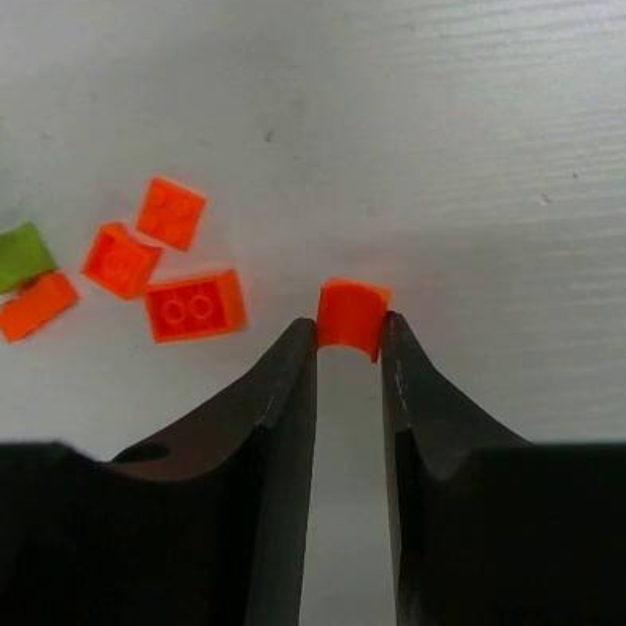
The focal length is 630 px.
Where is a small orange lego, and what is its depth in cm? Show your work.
Position in the image: (351, 305)
Edges: (344, 346), (358, 282)
Size in pixels = sqrt((358 - 344)^2 + (346 - 282)^2) = 66 px
Real size ≈ 1.6 cm
Distance from the camera = focal length * real size / size in pixels = 630 * 1.6 / 66 = 15.3 cm
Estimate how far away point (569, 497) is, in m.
0.03
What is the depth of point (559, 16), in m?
0.15
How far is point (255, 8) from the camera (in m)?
0.16
